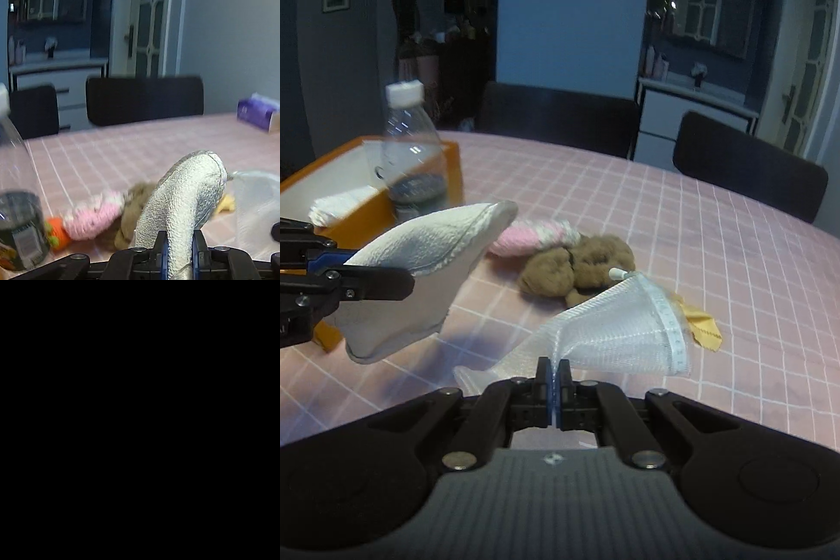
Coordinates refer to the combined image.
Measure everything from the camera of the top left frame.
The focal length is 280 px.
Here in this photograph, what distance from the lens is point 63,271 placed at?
85 mm

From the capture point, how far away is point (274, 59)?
857mm

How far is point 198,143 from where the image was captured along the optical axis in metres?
0.688

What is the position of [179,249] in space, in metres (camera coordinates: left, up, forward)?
(-0.018, -0.052, 0.125)

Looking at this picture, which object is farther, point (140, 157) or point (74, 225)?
point (140, 157)

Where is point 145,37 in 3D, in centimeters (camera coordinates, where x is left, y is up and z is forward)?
(-1.8, 69.8, 182.1)

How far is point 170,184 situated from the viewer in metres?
0.157

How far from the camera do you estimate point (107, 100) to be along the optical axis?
2.794 ft

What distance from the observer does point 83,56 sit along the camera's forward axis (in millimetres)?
2463

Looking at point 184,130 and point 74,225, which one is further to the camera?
point 184,130

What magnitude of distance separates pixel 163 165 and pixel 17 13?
6.969 ft

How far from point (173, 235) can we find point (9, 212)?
14.3cm

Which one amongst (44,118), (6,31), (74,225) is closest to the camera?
(74,225)

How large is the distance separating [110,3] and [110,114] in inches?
59.05

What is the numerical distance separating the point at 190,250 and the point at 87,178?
40.5 cm

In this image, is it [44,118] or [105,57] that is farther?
[105,57]

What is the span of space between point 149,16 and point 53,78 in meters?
0.805

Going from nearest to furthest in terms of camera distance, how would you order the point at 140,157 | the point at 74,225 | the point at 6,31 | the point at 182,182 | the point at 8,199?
the point at 182,182 < the point at 8,199 < the point at 74,225 < the point at 140,157 < the point at 6,31

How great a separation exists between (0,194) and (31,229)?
45 mm

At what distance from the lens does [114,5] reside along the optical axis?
1892 millimetres

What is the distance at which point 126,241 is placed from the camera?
1.031 ft

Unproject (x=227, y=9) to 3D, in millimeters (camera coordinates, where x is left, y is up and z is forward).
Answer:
(-334, 542, 1007)

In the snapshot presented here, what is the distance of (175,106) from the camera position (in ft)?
2.994
